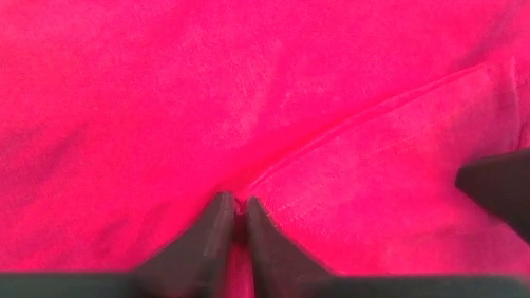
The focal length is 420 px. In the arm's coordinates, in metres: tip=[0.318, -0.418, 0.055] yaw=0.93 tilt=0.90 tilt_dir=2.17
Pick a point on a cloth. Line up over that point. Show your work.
Cloth: at (314, 56)
Going straight down, the gripper lands at: (221, 198)
Gap right in the picture ≈ 0.044 m
Gap up in the picture ≈ 0.059 m
Picture right, in the arm's axes = (cos(yaw), sin(yaw)) = (cos(0.93), sin(0.93)) = (0.598, 0.802)
Picture up, in the arm's axes = (-sin(yaw), cos(yaw)) = (-0.802, 0.598)
Move = gap right × picture right + gap up × picture up = 0.044 × (0.598, 0.802) + 0.059 × (-0.802, 0.598) = (-0.021, 0.071) m
New position = tip + move = (0.318, -0.418) + (-0.021, 0.071) = (0.297, -0.347) m
Distance to move = √((-0.021)² + 0.071²) = 0.074 m
Lined up before moving (within 0.02 m)? 0.074 ≥ 0.02, so no
